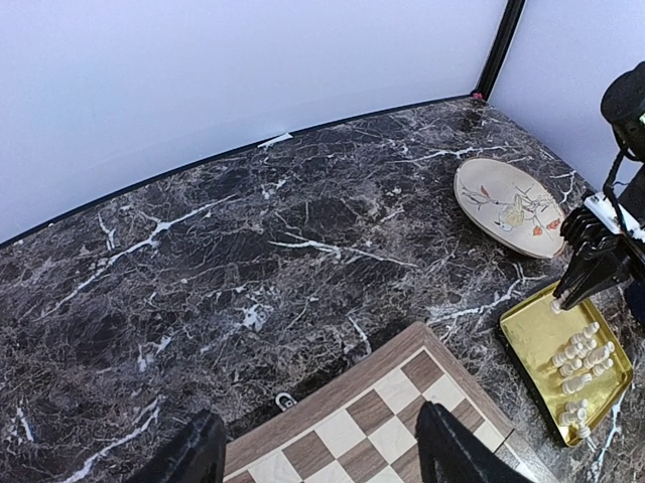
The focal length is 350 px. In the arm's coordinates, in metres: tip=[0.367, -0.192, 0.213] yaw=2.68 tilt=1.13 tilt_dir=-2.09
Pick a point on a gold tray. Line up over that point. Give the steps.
Gold tray: at (536, 332)
Where the gripper would land: (295, 463)
Gap right in the picture: about 0.276 m
Gap up in the picture: about 0.118 m
Picture right, in the arm's axes = (cos(yaw), sin(yaw)) = (cos(2.68), sin(2.68)) = (-0.895, 0.445)
Picture up, in the arm's axes = (-sin(yaw), cos(yaw)) = (-0.445, -0.895)
Move = gap right * picture right + gap up * picture up = 0.276 * (-0.895, 0.445) + 0.118 * (-0.445, -0.895) = (-0.300, 0.017) m
Target = tip + move = (0.367, -0.192) + (-0.300, 0.017) = (0.067, -0.175) m
Distance to move = sqrt((-0.300)^2 + 0.017^2) = 0.300 m
Lined up already (within 0.02 m)? 0.300 >= 0.02, so no
